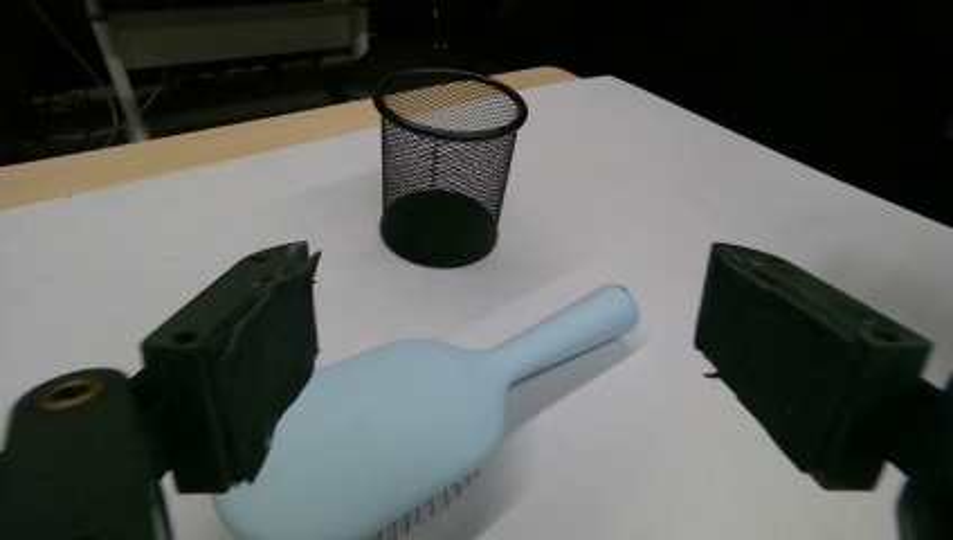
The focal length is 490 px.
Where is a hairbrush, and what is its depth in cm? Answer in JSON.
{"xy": [416, 415], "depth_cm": 19.9}
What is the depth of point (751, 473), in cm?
23.8
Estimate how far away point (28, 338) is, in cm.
24.3
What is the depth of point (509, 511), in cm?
21.0
